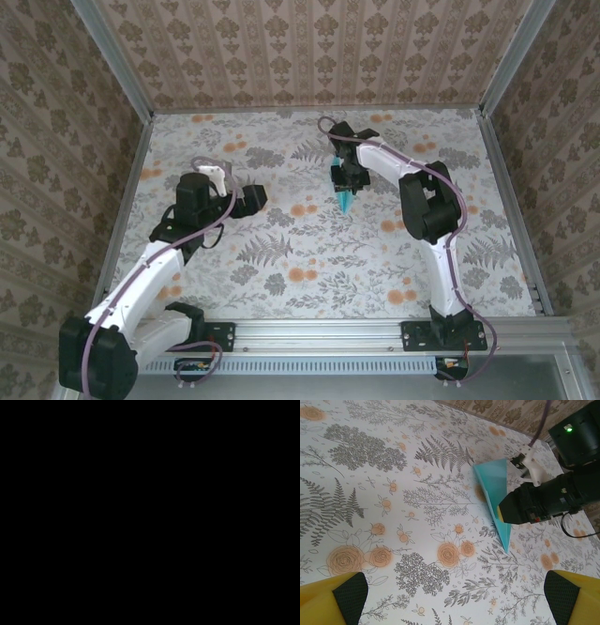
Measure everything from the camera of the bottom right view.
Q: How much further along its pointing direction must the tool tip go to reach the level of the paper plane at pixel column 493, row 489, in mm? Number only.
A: 310
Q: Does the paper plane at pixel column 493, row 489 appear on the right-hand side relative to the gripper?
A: yes
